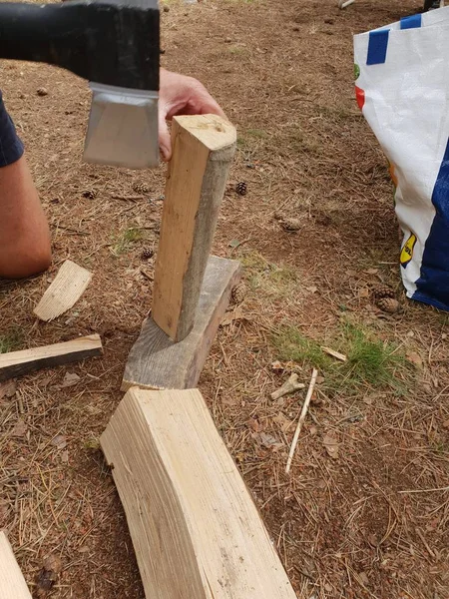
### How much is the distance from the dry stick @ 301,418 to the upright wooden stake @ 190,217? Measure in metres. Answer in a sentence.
The upright wooden stake @ 190,217 lies at a distance from the dry stick @ 301,418 of about 0.269 m.

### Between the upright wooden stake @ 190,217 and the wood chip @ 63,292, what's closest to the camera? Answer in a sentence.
Weighing the upright wooden stake @ 190,217 against the wood chip @ 63,292 for camera distance, the nearer is the upright wooden stake.

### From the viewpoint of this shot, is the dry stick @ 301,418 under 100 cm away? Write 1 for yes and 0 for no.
1

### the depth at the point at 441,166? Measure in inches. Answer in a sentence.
The z-distance from the camera to the point at 441,166 is 38.3 in.

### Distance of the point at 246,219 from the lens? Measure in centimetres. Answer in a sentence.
The point at 246,219 has a depth from the camera of 115.3 cm.

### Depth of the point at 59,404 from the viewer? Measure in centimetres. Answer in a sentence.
Measured from the camera, the point at 59,404 is 86.3 cm away.

